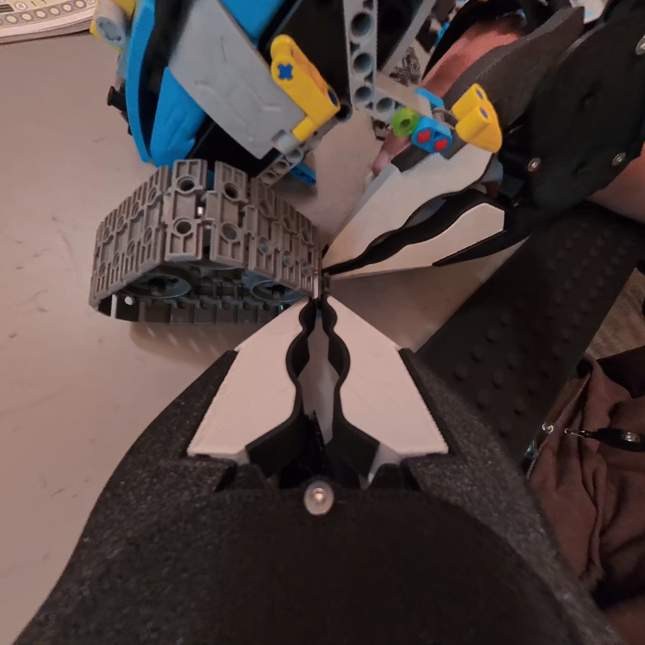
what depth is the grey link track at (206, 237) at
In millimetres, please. 93 mm
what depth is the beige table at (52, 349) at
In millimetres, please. 135 mm
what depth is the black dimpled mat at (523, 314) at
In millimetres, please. 217 mm
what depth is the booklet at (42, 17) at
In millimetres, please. 171 mm
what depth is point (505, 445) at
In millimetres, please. 180 mm
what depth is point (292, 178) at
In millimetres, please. 206 mm
